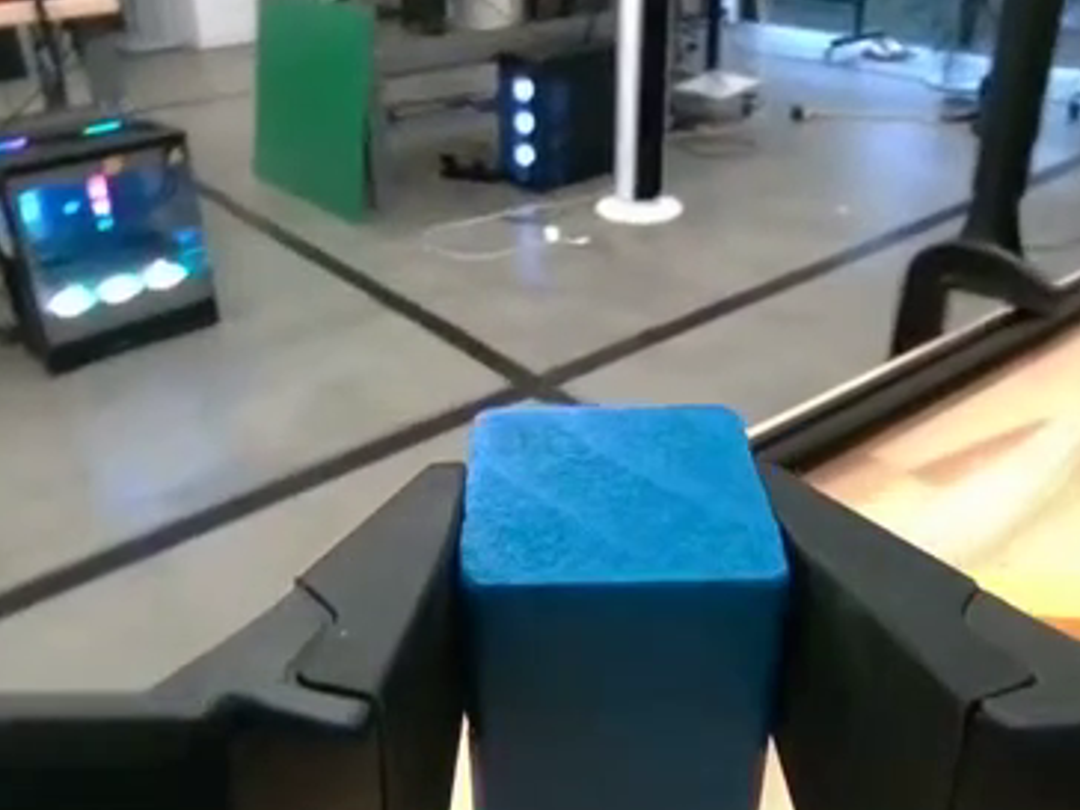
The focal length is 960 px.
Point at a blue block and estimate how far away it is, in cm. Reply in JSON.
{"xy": [621, 588], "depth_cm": 8.2}
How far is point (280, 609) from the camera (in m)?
0.071
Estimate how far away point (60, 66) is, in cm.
255.8
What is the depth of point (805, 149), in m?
3.962
